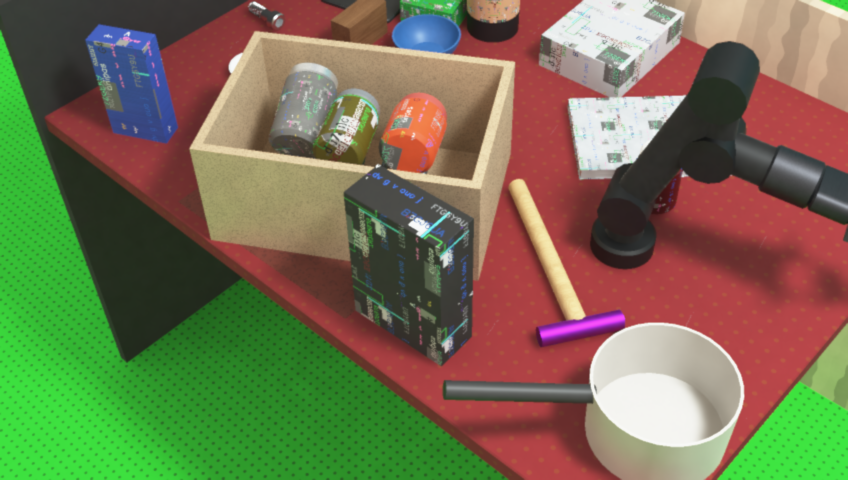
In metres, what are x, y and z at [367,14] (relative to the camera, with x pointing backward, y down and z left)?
(-1.772, -0.370, 0.093)

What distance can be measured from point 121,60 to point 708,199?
2.840ft

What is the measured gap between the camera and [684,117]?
126.5 centimetres

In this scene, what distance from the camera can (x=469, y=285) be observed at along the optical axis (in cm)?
130.2

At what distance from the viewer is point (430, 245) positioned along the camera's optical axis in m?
1.203

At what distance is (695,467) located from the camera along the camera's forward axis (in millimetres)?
1196

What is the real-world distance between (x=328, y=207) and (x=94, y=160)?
0.458m

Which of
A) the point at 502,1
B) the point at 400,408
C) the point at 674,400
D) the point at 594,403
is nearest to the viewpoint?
the point at 594,403

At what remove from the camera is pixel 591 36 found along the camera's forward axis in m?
1.720

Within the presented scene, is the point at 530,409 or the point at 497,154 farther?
the point at 497,154

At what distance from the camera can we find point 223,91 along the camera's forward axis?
1.469 meters

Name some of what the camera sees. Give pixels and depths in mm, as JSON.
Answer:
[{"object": "jar", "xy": [302, 109], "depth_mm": 1463}]

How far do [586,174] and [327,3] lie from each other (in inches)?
24.03

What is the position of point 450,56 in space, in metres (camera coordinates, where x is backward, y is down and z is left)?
(-1.512, -0.257, -0.037)

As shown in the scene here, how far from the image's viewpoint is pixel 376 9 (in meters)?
1.785

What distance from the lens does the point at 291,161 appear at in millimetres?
1368

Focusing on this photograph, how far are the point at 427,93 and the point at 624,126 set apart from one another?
1.014 feet

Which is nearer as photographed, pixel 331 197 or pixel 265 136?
pixel 331 197
